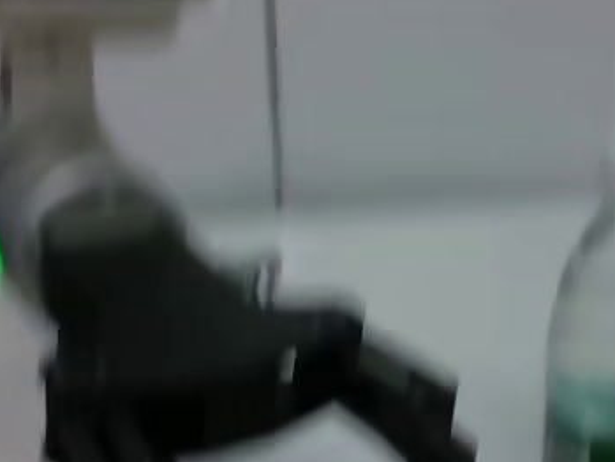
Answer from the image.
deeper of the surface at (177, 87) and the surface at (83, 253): the surface at (177, 87)
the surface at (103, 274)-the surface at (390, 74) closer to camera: the surface at (103, 274)
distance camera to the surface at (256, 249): 0.729 m
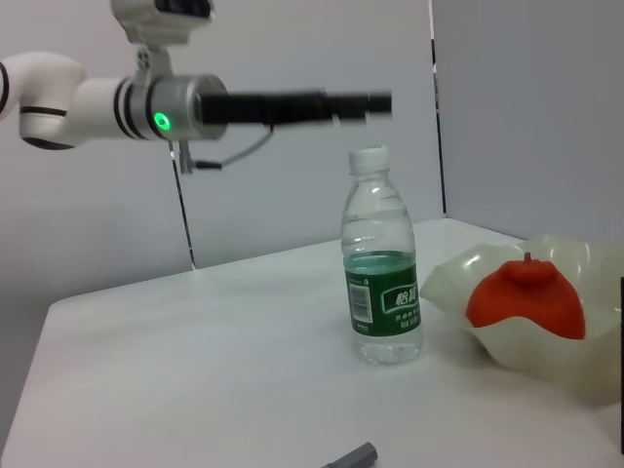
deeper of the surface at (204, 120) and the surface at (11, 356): the surface at (11, 356)
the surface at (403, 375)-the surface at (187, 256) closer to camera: the surface at (403, 375)
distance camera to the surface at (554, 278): 0.467 m
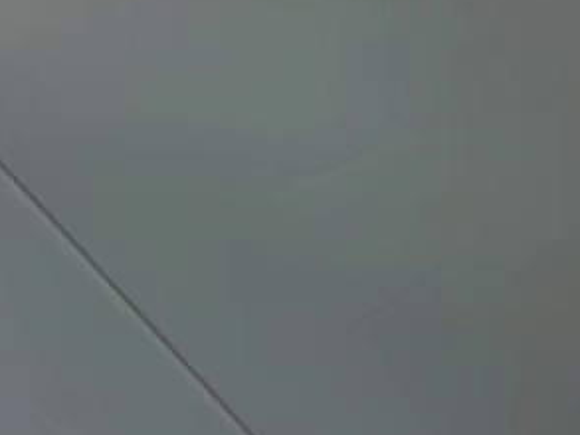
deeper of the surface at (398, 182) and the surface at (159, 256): the surface at (159, 256)
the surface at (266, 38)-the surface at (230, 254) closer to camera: the surface at (266, 38)
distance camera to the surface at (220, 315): 0.481 m
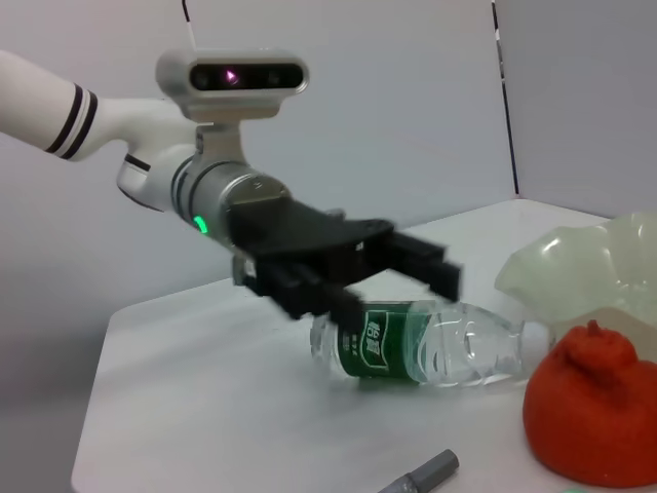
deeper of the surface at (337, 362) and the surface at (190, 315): the surface at (190, 315)
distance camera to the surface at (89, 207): 0.800 m
